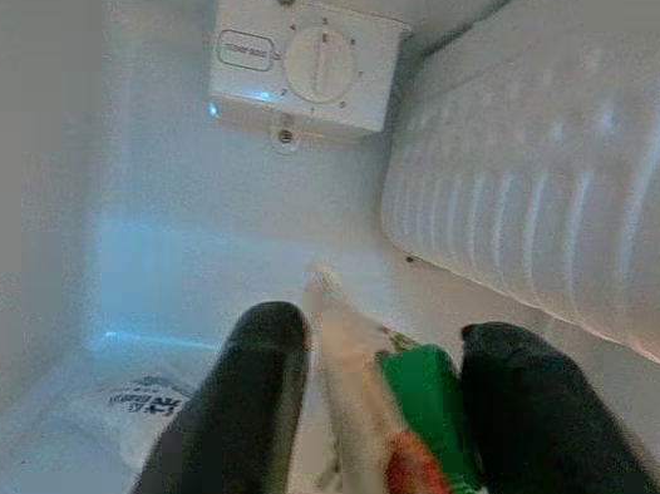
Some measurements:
Prompt: How wide is the round dial from the gripper's point of view? I need it in millimeters.
Response: 29 mm

Prompt: Tell which is farther away: the small printed bag or the ribbed white panel.
Response: the small printed bag

Prompt: How far back from the lens is the round dial? I need it in millimeters.
Response: 212 mm

